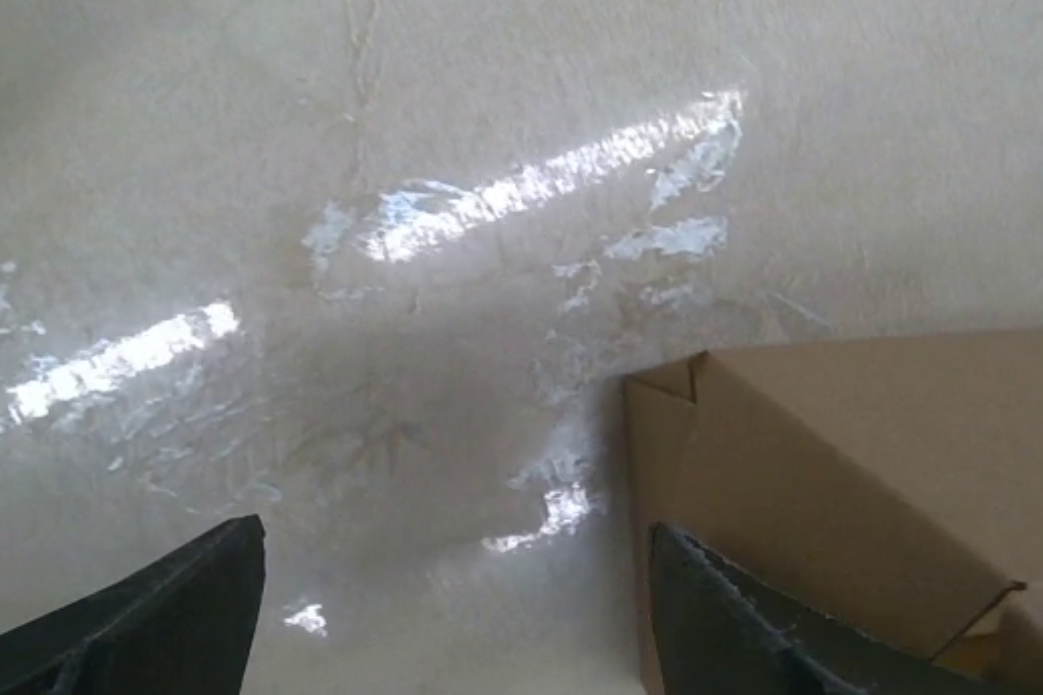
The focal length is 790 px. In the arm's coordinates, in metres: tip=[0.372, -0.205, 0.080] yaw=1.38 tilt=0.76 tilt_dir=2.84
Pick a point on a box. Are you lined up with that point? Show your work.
Box: at (923, 486)
Spot straight below the gripper: (437, 475)
Error right in the picture ~ 0.068 m
Error up in the picture ~ 0.016 m
Picture right, in the arm's axes = (cos(yaw), sin(yaw)) = (cos(1.38), sin(1.38)) = (0.190, 0.982)
Picture up, in the arm's axes = (-sin(yaw), cos(yaw)) = (-0.982, 0.190)
Move = error right * picture right + error up * picture up = 0.068 * (0.190, 0.982) + 0.016 * (-0.982, 0.190) = (-0.003, 0.070) m
New position = tip + move = (0.372, -0.205) + (-0.003, 0.070) = (0.369, -0.135) m
Distance to move = sqrt((-0.003)**2 + 0.070**2) = 0.070 m
Lined up (within 0.02 m)? 0.070 >= 0.02, so no
